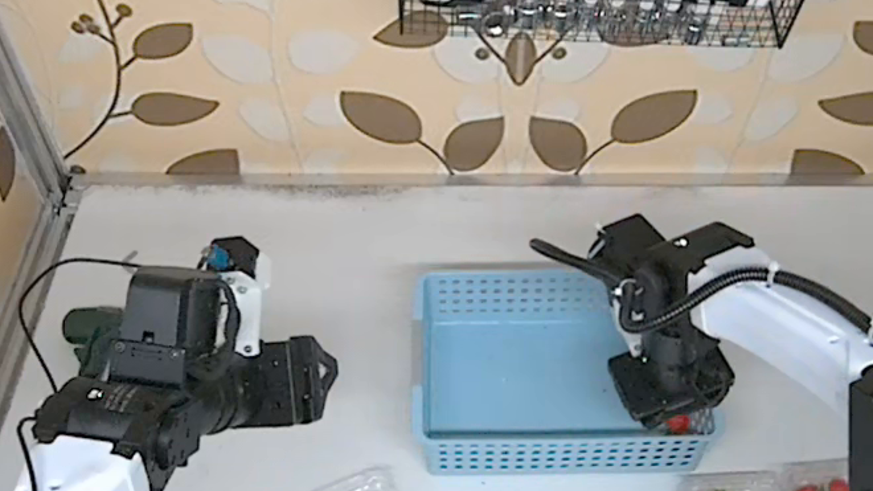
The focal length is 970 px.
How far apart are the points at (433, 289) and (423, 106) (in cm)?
26.8
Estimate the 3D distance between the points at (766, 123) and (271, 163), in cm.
62.7
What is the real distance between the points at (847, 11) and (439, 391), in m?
0.611
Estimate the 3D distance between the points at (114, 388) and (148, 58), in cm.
64.8
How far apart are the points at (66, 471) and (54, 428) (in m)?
0.038
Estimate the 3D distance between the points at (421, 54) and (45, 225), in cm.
54.3
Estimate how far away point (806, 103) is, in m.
1.188
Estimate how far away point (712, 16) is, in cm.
88.9
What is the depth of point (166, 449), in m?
0.585
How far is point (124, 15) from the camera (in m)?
1.097
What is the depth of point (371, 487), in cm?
95.3
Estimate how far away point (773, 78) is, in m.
1.155
